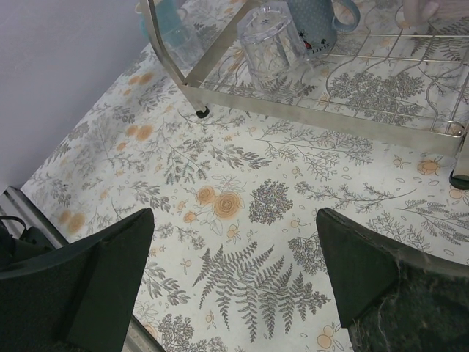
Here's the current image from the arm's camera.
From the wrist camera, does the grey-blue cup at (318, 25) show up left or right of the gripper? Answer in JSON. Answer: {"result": "right"}
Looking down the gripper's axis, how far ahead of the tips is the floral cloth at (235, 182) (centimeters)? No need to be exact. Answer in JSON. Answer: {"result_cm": 17}
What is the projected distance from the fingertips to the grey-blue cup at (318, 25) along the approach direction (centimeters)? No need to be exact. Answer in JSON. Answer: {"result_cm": 30}
